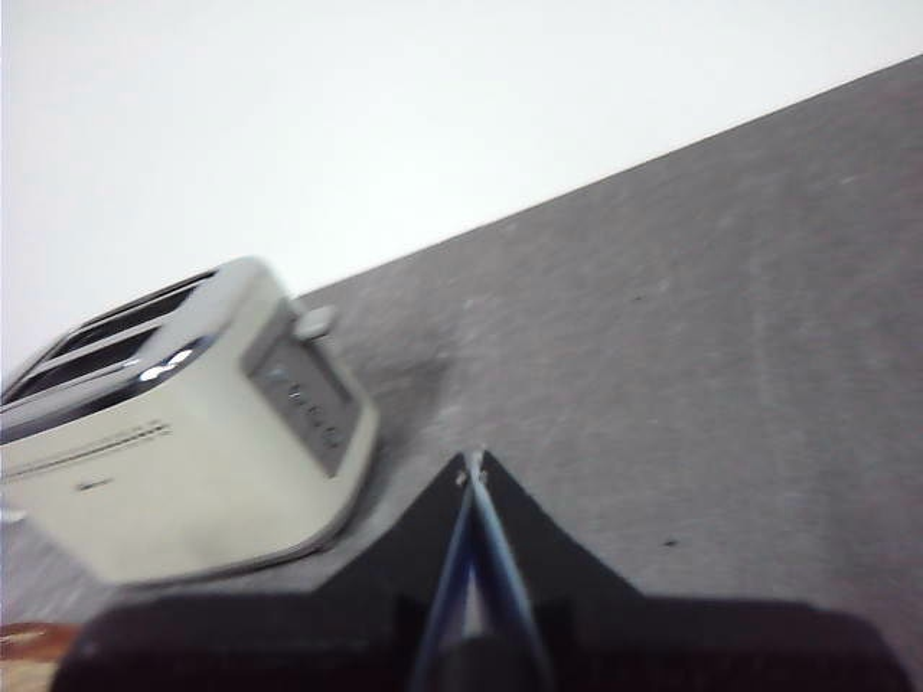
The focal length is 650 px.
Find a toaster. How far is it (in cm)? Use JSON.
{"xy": [188, 436], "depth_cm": 38.9}
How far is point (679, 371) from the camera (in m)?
0.442
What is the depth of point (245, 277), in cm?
43.1
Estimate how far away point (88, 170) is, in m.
0.827
